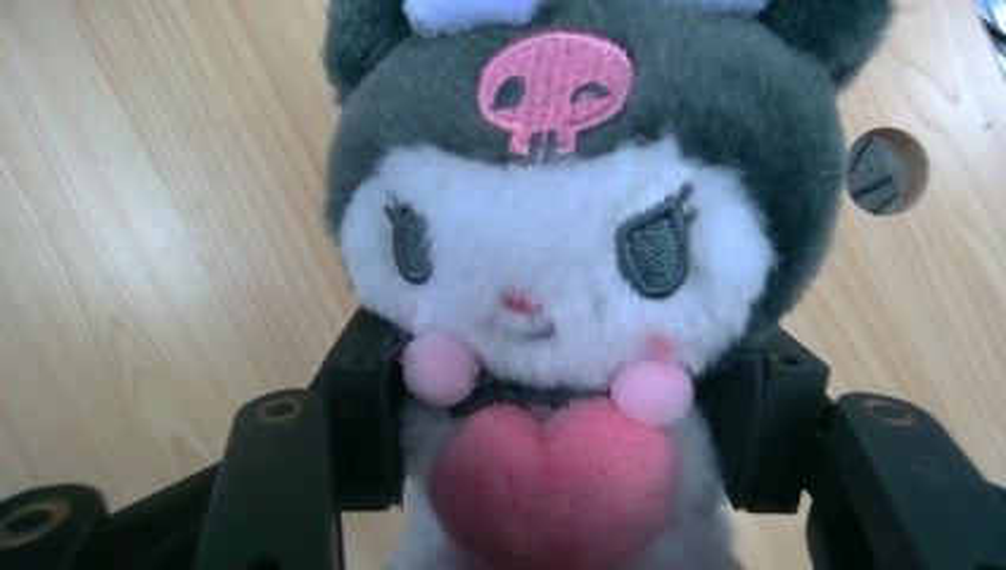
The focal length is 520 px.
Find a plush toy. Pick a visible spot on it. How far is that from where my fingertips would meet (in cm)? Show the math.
Where the fingertips would meet: pixel (542, 314), depth: about 11.2 cm
Plush toy: pixel (584, 160), depth: about 6.6 cm
Forward = object depth - fingertip depth = 6.6 - 11.2 = -4.6 cm
Right of the fingertips: about 0.2 cm
Down from the fingertips: about -2.2 cm
Straight-line distance = sqrt(forward^2 + right^2 + down^2) = sqrt((-4.6)^2 + 0.2^2 + (-2.2)^2) = 5.1 cm
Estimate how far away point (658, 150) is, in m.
0.065
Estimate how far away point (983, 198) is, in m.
0.288
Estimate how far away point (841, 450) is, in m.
0.065
